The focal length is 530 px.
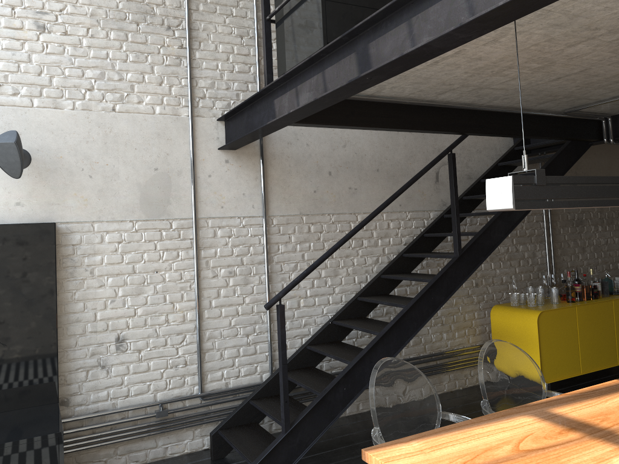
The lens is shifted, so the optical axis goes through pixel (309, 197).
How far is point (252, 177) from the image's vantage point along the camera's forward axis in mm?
4317

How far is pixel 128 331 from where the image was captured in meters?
3.80

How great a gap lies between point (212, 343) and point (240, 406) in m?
0.50

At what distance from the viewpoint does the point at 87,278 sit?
370cm

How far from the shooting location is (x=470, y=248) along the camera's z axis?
4115 mm

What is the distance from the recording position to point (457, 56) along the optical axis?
286cm

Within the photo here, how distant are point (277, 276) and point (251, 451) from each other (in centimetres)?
136

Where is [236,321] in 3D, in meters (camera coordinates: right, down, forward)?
(-0.57, 0.96, 4.16)

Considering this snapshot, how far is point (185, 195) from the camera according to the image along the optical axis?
4.05 meters

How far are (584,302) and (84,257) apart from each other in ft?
14.7

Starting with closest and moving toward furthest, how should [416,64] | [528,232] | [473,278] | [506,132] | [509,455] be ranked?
[509,455]
[416,64]
[506,132]
[473,278]
[528,232]

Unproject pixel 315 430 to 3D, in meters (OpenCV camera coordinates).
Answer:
(0.04, 1.48, 3.40)

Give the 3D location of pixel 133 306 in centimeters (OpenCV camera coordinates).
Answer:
(-126, 78, 383)

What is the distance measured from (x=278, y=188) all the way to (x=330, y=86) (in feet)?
5.85

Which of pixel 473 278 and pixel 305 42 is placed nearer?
pixel 305 42

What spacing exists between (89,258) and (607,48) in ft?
11.3

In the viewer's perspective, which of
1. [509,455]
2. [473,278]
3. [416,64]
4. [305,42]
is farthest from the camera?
[473,278]

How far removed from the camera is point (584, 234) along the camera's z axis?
6.14 meters

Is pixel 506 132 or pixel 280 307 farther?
pixel 506 132

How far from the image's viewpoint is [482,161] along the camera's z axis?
18.0ft

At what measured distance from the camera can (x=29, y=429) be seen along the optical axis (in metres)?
2.99

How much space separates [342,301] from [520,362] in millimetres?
1950

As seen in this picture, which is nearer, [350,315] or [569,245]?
[350,315]
